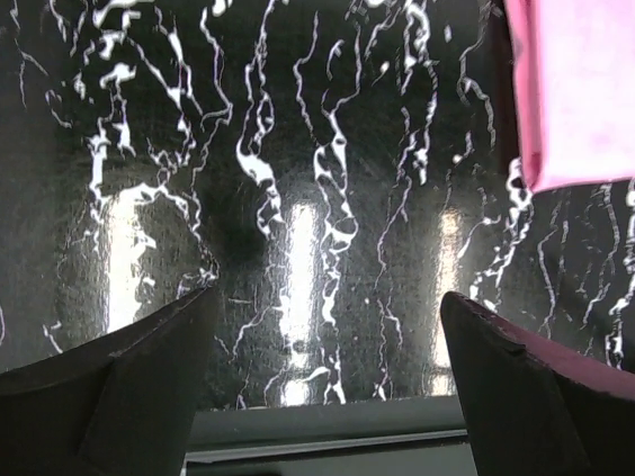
| camera-to-spot at x=452, y=419 distance (millimeters) | 366 |
| camera-to-spot at x=306, y=294 distance (millimeters) | 325 |
| camera-to-spot at x=279, y=290 distance (millimeters) | 320 |
| camera-to-spot at x=366, y=46 distance (millimeters) | 320 |
| camera-to-spot at x=125, y=439 distance (millimeters) | 86 |
| camera-to-spot at x=321, y=313 distance (millimeters) | 329 |
